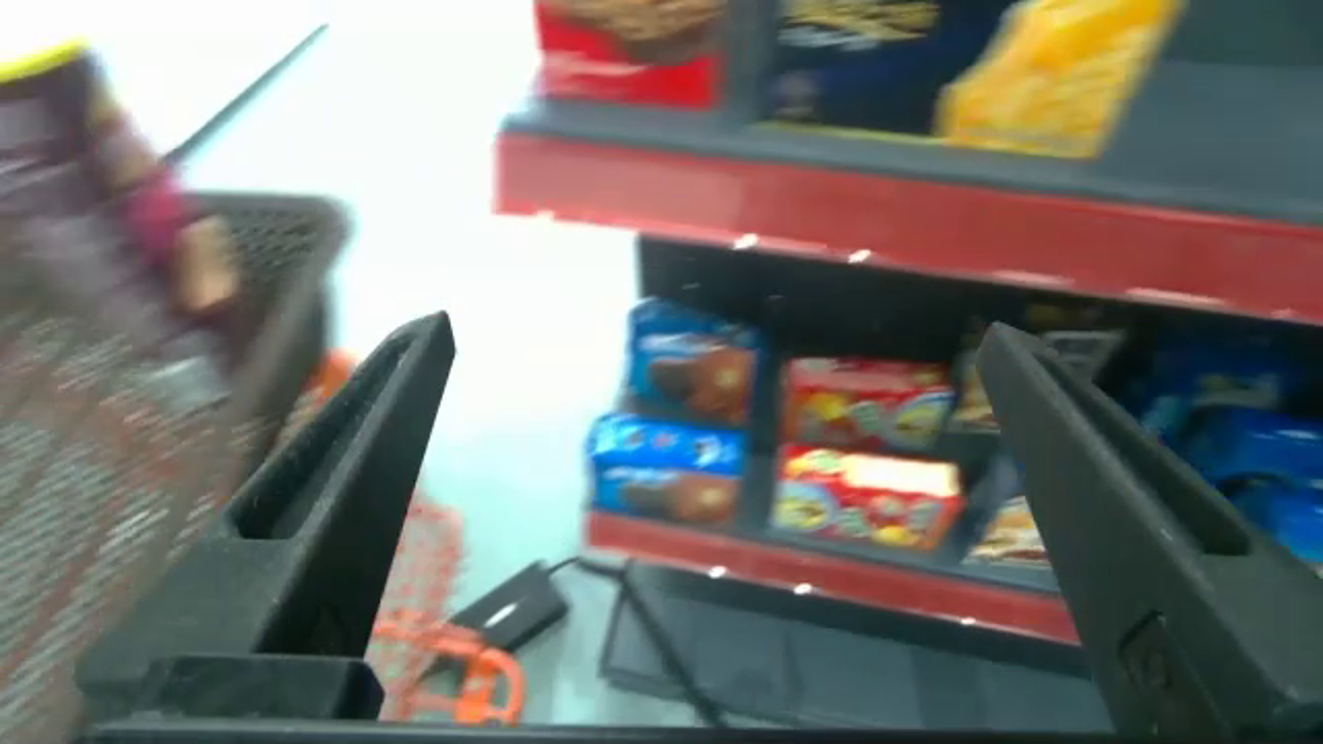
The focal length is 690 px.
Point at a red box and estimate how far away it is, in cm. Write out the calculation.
Location: (631, 52)
Edge pixels: (542, 53), (718, 53)
Span in the image = 718 - 542 = 176 px
Physical span ≈ 8.9 cm
Distance from the camera = focal length · physical span / span in the image = 690 · 8.9 / 176 = 34.9 cm
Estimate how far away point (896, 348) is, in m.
0.69
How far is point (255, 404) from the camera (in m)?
0.34
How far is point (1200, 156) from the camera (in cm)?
33.3
